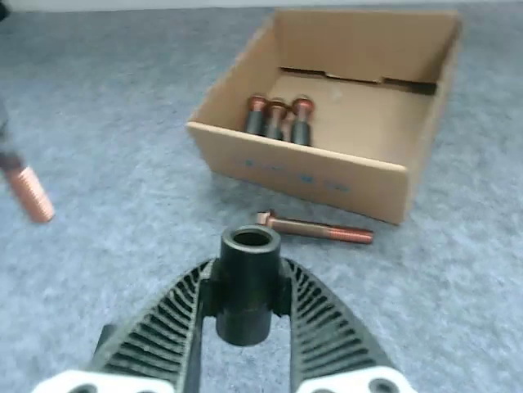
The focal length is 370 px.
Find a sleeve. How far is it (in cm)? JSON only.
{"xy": [247, 307], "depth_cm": 10.9}
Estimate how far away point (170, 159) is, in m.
0.316
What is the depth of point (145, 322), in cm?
8.7
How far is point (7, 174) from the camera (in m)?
0.144
